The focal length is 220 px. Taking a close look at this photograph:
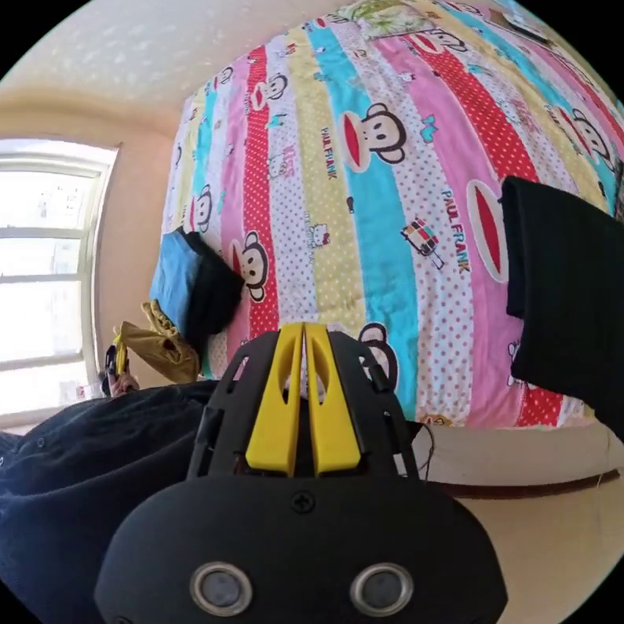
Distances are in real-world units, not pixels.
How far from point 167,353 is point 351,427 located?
792mm

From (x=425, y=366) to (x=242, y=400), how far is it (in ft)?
1.269

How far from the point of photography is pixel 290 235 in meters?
0.522

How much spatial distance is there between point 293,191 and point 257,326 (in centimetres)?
36.9

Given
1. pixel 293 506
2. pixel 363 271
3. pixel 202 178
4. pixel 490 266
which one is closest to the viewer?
pixel 293 506

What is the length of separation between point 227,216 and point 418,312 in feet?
2.009

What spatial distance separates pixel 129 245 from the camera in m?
0.968

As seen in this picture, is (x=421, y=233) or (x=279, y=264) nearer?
(x=421, y=233)

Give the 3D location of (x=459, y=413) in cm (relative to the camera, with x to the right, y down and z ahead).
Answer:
(28.1, 18.2, 33.2)

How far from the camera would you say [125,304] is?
98.6cm

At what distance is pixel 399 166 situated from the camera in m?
0.388

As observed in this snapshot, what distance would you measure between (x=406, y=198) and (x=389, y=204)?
3.8 cm

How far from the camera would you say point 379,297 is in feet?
1.399

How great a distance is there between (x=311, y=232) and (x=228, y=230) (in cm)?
30.9

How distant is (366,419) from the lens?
6.8 centimetres

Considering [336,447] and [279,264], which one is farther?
[279,264]

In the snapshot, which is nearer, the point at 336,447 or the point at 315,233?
the point at 336,447

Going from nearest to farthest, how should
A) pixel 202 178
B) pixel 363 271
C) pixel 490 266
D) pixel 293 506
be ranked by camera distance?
pixel 293 506 < pixel 490 266 < pixel 363 271 < pixel 202 178

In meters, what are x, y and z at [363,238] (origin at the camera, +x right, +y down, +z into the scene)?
(0.105, -0.153, 0.437)

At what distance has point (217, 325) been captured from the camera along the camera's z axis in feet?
2.082

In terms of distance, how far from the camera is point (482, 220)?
31.7cm

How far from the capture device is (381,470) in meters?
0.052

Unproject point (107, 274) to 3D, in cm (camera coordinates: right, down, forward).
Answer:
(-114.6, -24.5, 90.6)
